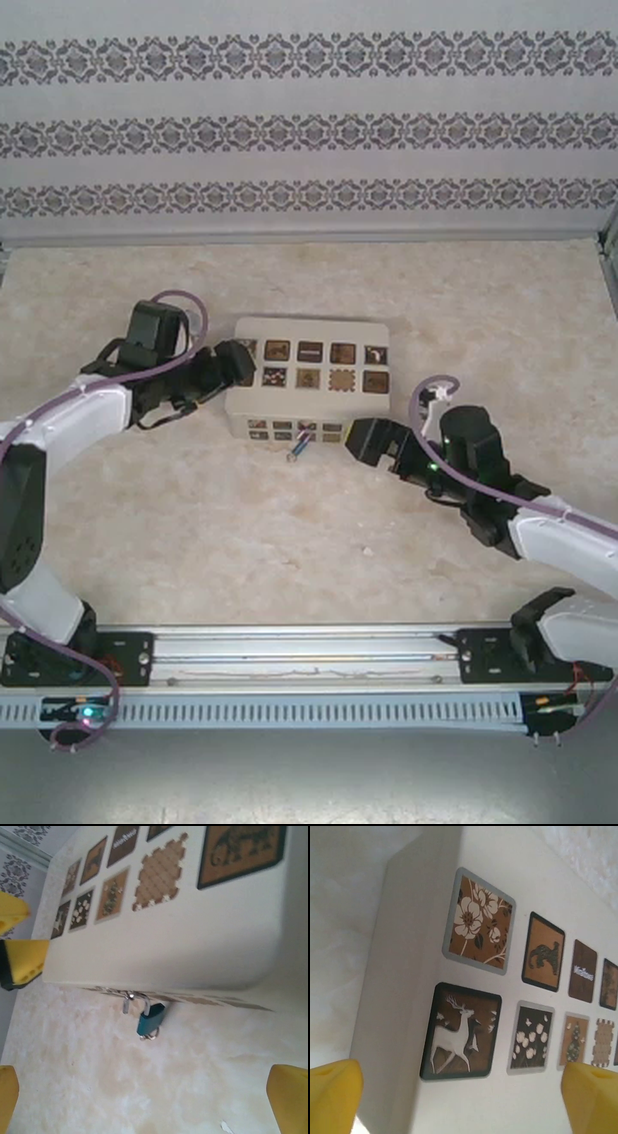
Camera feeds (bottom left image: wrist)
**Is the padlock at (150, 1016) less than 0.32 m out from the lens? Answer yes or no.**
yes

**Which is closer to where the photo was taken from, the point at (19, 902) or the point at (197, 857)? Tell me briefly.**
That's the point at (197, 857).

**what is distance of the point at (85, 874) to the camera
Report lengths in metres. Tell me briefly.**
Roughly 0.237 m from the viewpoint.

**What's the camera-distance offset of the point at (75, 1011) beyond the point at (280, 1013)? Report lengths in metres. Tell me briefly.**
Looks like 0.207 m.

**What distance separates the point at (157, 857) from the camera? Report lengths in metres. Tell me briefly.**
Roughly 0.152 m from the viewpoint.

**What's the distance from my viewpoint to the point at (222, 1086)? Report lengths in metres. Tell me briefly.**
Roughly 0.177 m from the viewpoint.

